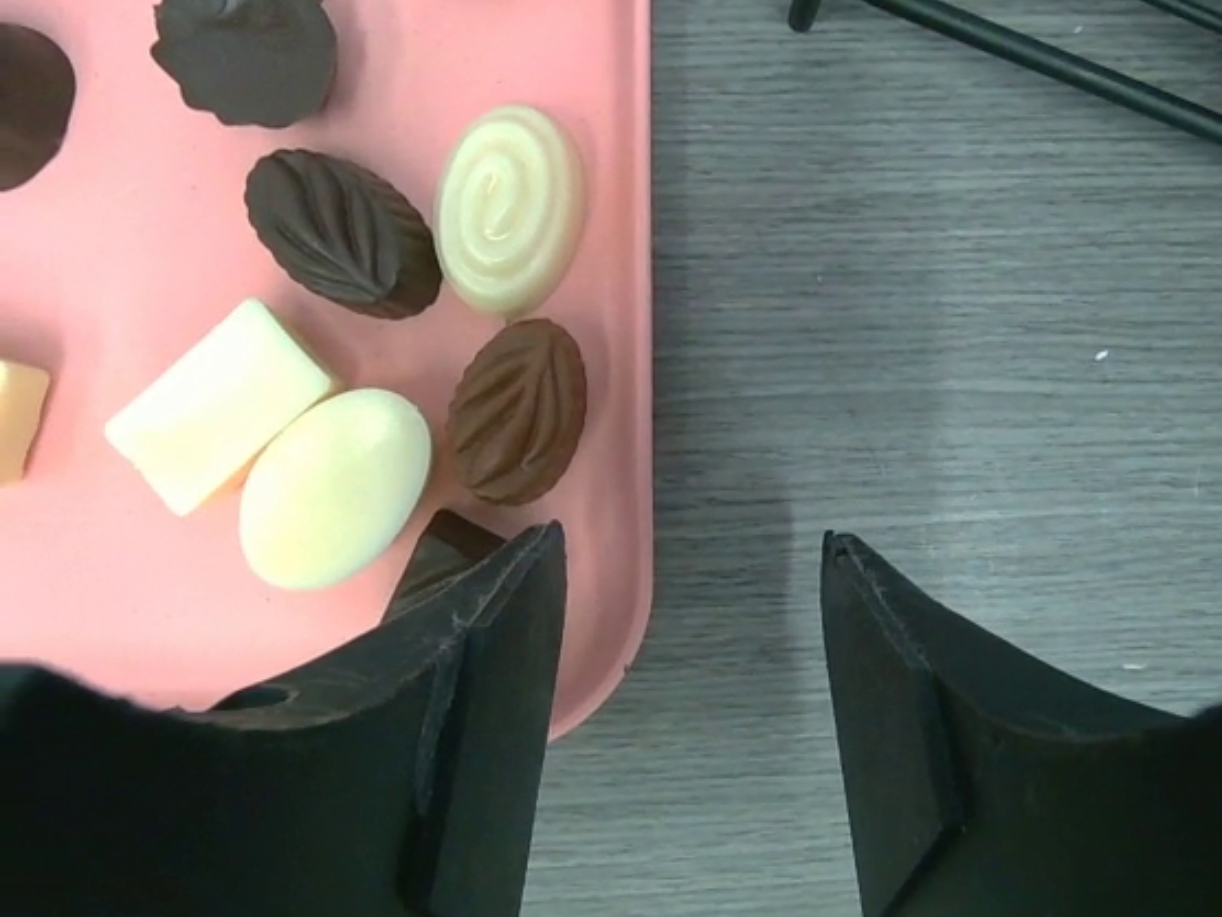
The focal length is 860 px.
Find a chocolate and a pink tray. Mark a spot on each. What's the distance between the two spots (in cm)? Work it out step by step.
Chocolate: pixel (247, 36), depth: about 14.2 cm
Pink tray: pixel (128, 249), depth: about 16.2 cm
Gap in the image plane: about 4.5 cm
Depth gap = 16.2 - 14.2 = 2.0 cm
Total distance = sqrt(gap in the image plane^2 + depth gap^2) = sqrt(4.5^2 + 2.0^2) = 4.9 cm
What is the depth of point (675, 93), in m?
0.168
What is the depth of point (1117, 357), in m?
0.173
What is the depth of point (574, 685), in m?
0.164
